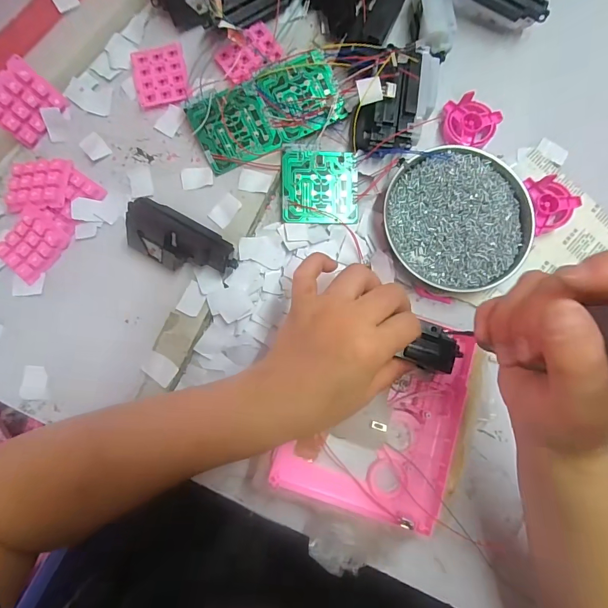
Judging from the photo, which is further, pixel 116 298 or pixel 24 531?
pixel 116 298

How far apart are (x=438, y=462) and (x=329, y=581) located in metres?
0.184

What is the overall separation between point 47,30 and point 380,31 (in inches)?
12.36

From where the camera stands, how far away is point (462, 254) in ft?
1.147

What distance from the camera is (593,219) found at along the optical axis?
370mm

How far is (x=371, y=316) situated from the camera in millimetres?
255

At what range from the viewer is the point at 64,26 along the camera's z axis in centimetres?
36.0

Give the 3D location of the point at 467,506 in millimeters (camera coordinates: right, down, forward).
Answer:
(148, 183, 341)

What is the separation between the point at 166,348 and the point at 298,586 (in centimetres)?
26.2

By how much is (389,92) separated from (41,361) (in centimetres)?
39.5

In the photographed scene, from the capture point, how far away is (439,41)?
361 millimetres

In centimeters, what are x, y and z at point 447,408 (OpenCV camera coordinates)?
(11.8, 8.6, 31.0)

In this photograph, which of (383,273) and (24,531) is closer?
(24,531)

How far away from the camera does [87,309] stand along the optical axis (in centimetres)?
34.7

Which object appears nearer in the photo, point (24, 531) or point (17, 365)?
point (24, 531)

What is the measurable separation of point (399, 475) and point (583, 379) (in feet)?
0.615

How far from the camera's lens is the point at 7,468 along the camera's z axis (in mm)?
240

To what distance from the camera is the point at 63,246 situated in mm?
346

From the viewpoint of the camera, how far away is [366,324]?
0.250m

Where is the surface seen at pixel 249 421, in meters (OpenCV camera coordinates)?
(-0.035, 0.076, 0.243)

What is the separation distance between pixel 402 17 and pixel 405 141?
14.6 cm
